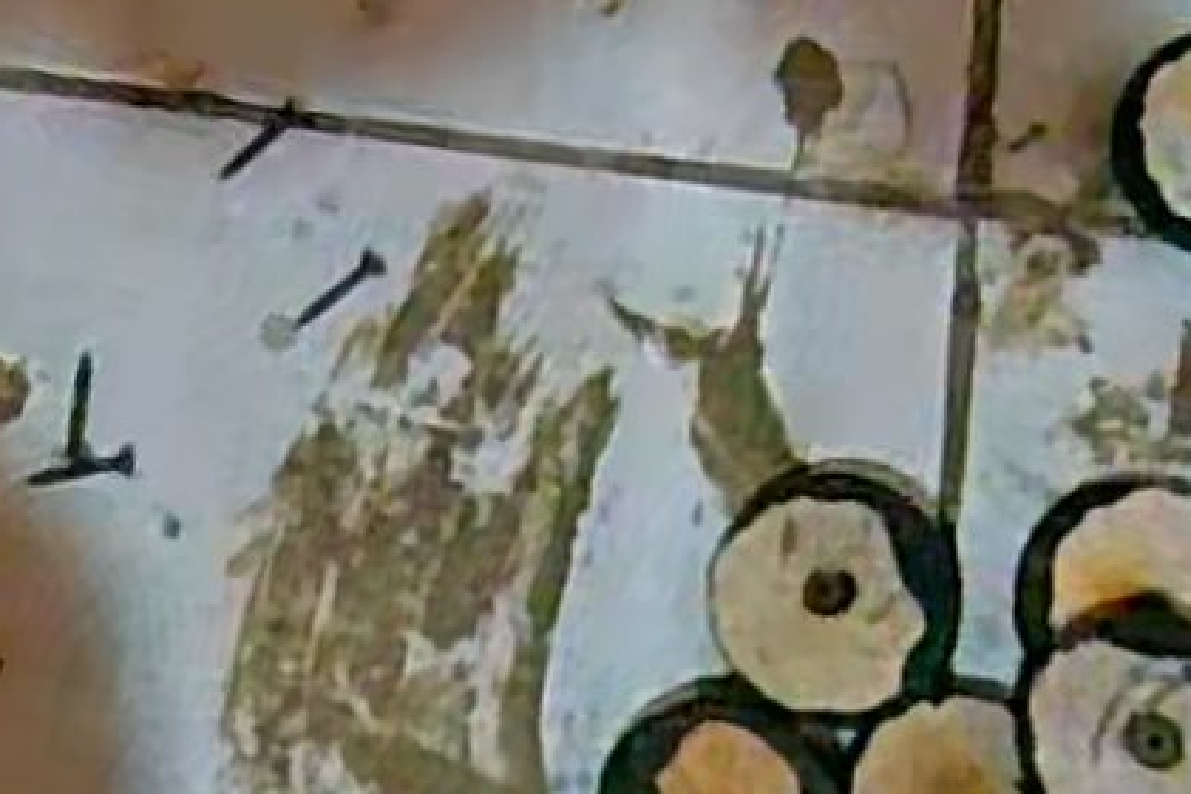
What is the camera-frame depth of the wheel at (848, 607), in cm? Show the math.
Edges: (835, 462), (835, 723)
Real size across the view: about 5.5 cm
Size in the image = 723 - 462 = 261 px
Focal length: about 2190 px
Distance = focal length * real size / size in the image = 2190 * 5.5 / 261 = 46.1 cm
